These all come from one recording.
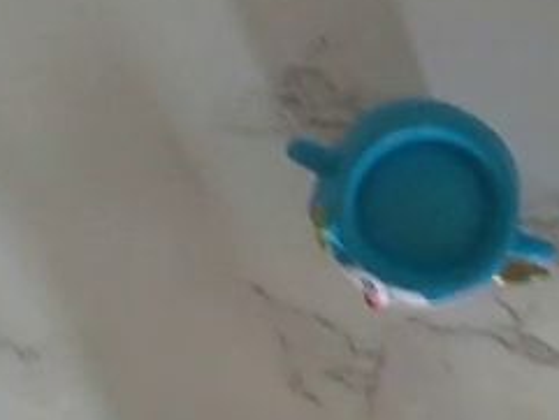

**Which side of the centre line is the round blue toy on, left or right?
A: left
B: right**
B

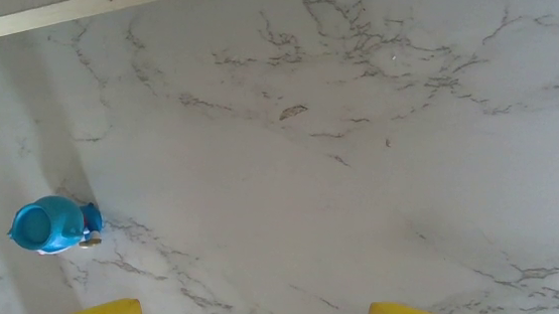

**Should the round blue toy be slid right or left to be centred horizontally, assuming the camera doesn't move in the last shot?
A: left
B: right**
B

